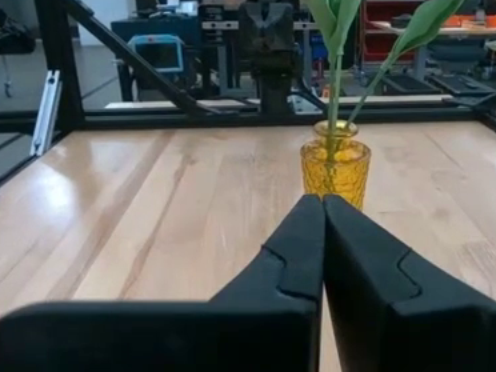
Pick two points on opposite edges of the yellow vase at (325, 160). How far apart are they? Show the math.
Physical span ≈ 6.8 cm
Endpoints: (302, 157), (368, 168)
Span in the image = √((368 - 302)² + (168 - 157)²) = 67 px
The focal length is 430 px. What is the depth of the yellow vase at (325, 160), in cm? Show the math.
Distance from the camera = focal length · physical span / span in the image = 430 · 6.8 / 67 = 43.6 cm
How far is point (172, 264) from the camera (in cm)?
39.2
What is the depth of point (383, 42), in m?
3.914
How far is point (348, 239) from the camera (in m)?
0.080
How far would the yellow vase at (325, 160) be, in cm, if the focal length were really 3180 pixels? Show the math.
Distance from the camera = focal length · physical span / span in the image = 3180 · 6.8 / 67 = 322.7 cm
